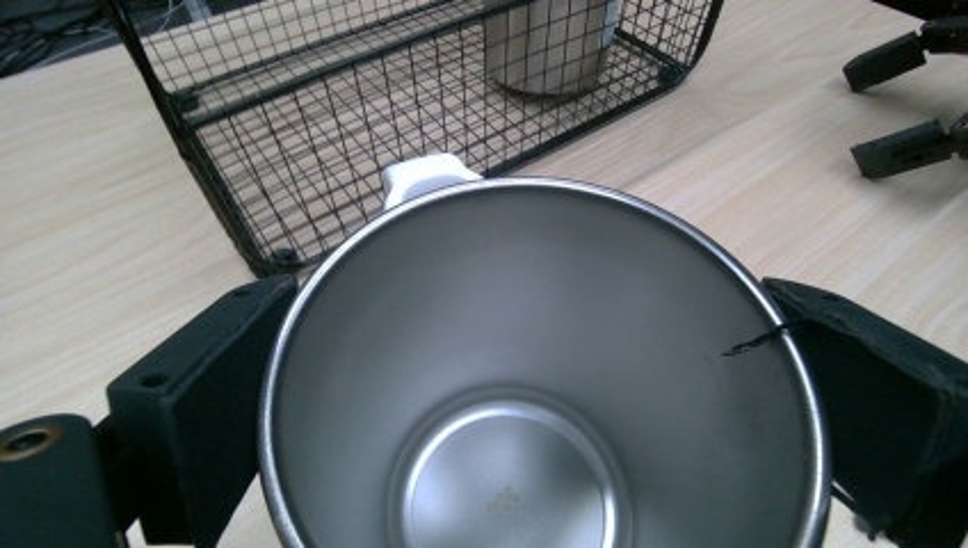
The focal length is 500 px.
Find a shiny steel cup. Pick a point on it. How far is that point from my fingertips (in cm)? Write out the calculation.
Where the fingertips would meet: pixel (526, 307), depth: about 11.4 cm
Shiny steel cup: pixel (549, 37), depth: about 30.5 cm
Ahead = object depth - fingertip depth = 30.5 - 11.4 = 19.1 cm
Right of the fingertips: about 3.0 cm
Down from the fingertips: about -15.4 cm
Total distance = sqrt(ahead^2 + right^2 + down^2) = sqrt(19.1^2 + 3.0^2 + (-15.4)^2) = 24.7 cm
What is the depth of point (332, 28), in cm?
41.8
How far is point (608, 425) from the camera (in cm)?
10.8
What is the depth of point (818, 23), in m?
0.410
